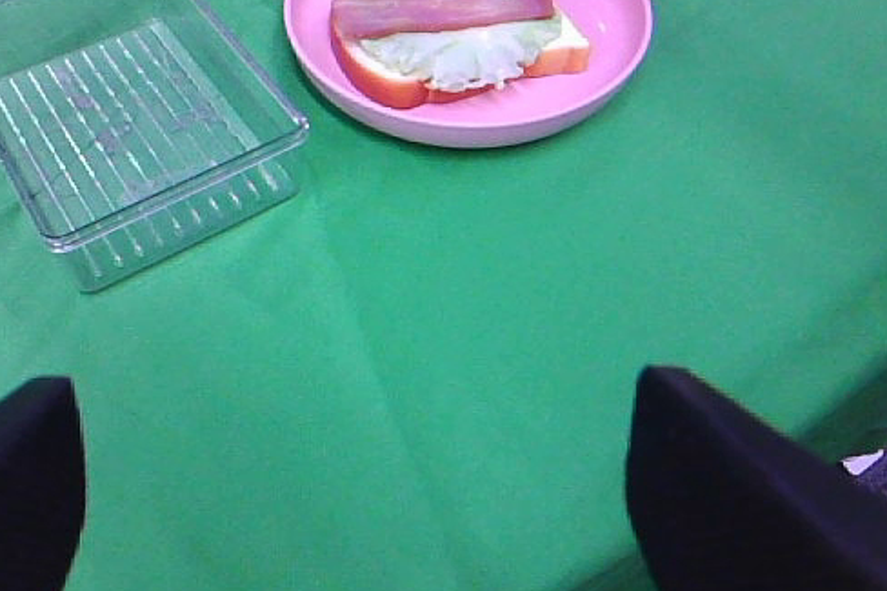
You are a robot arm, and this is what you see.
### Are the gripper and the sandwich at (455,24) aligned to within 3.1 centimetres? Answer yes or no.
No

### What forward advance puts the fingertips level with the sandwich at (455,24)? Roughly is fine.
~41 centimetres

